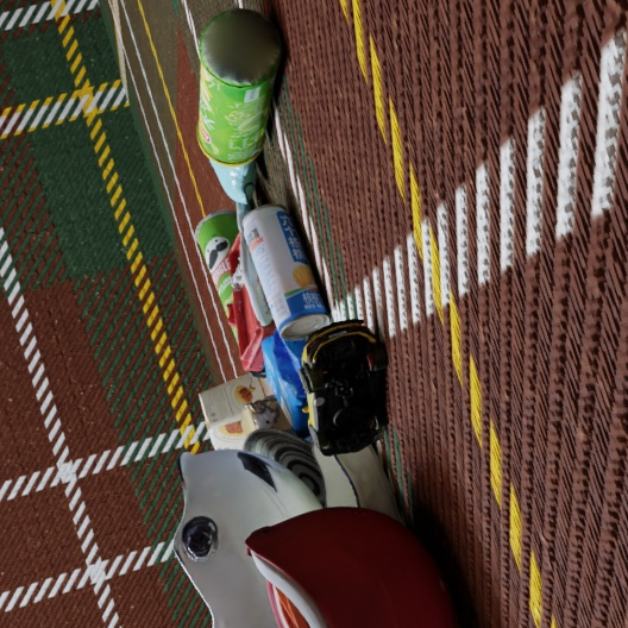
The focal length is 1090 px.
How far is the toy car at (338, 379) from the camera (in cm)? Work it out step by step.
Edge pixels: (337, 321), (358, 451)
Real size parallel to the image plane ≈ 11.3 cm
Size in pixels = √((358 − 337)² + (451 − 321)²) = 132 px
Depth = focal length × real size / size in pixels = 1090 × 11.3 / 132 = 93.3 cm
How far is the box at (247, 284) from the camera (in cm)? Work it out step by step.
Edge pixels: (240, 208), (255, 373)
Real size parallel to the image plane ≈ 19.5 cm
Size in pixels = √((255 − 240)² + (373 − 208)²) = 166 px
Depth = focal length × real size / size in pixels = 1090 × 19.5 / 166 = 128.0 cm
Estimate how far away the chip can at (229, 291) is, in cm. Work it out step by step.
Edge pixels: (209, 214), (261, 371)
Real size parallel to the image plane ≈ 21.6 cm
Size in pixels = √((261 − 209)² + (371 − 214)²) = 165 px
Depth = focal length × real size / size in pixels = 1090 × 21.6 / 165 = 142.7 cm
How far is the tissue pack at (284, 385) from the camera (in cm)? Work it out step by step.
Edge pixels: (273, 332), (308, 438)
Real size parallel to the image plane ≈ 12.5 cm
Size in pixels = √((308 − 273)² + (438 − 332)²) = 112 px
Depth = focal length × real size / size in pixels = 1090 × 12.5 / 112 = 121.7 cm
